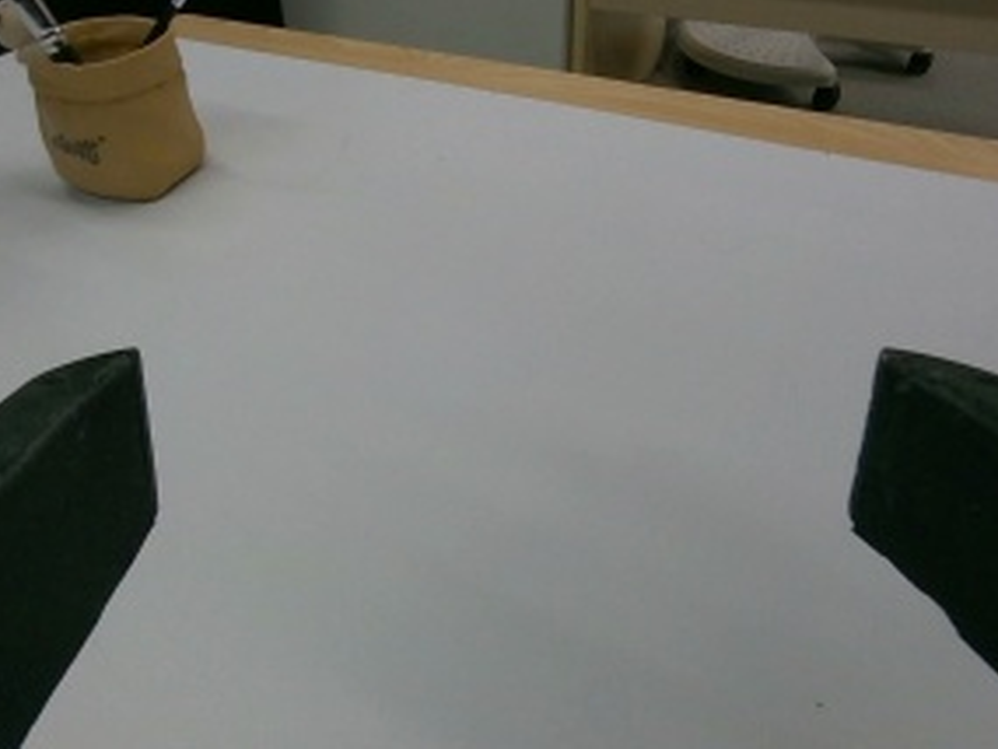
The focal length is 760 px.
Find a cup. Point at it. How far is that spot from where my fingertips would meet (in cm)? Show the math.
Where the fingertips would meet: at (493, 372), depth ≈ 11.2 cm
Cup: at (117, 117), depth ≈ 37.9 cm
Forward = object depth − fingertip depth = 37.9 − 11.2 = 26.7 cm
Right of the fingertips ≈ -16.6 cm
Down from the fingertips ≈ -11.2 cm
Straight-line distance = √(forward² + right² + down²) = √(26.7² + (-16.6)² + (-11.2)²) = 33.4 cm
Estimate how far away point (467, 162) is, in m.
0.420
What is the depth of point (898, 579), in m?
0.214
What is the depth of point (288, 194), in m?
0.407
